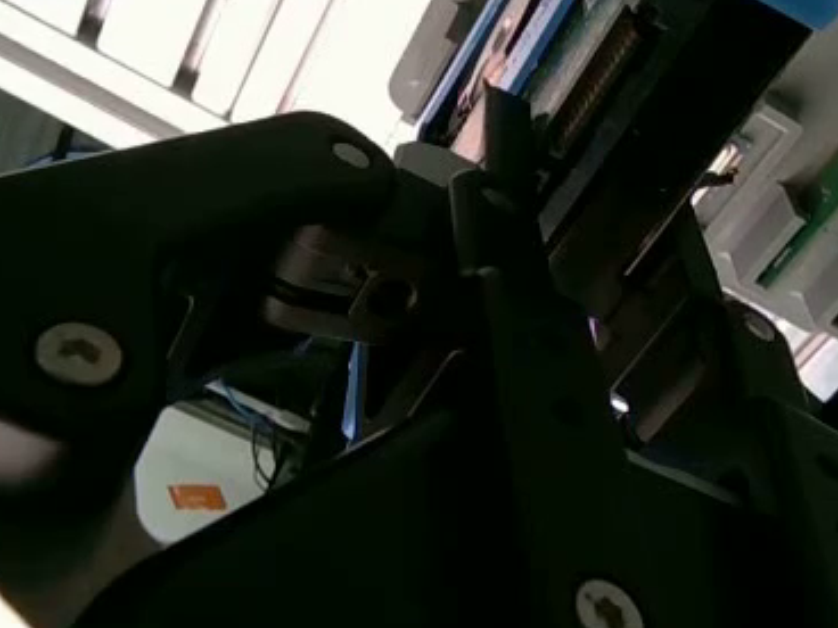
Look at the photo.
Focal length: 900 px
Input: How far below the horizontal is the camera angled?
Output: around 53°
